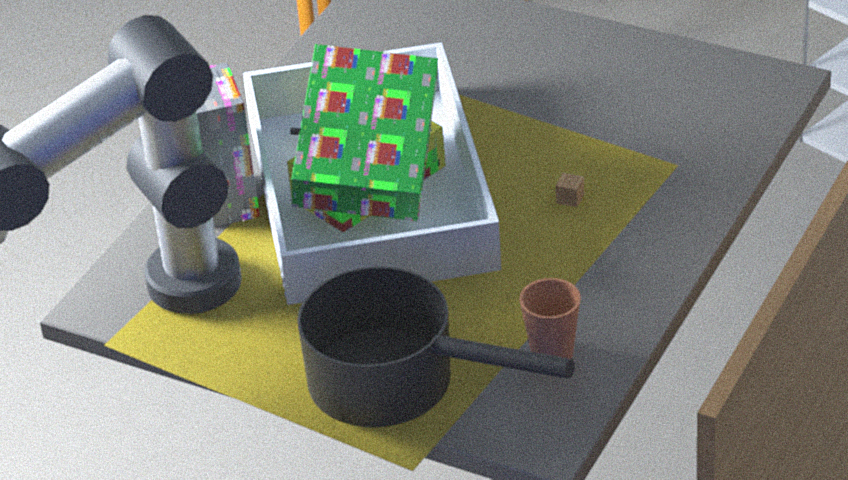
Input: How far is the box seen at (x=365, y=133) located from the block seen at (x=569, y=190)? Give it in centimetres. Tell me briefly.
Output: I'd say 27cm.
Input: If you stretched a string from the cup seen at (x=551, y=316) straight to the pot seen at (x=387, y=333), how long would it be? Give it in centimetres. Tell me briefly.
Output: That's roughly 22cm.
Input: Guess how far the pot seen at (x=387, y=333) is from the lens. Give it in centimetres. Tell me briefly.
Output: About 288cm from the camera.
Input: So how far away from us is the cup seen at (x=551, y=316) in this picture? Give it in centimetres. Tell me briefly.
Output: Roughly 276cm.
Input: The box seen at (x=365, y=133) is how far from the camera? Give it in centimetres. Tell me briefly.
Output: Roughly 296cm.
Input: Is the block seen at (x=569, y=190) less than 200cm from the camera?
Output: no
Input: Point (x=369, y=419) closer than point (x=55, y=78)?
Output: yes
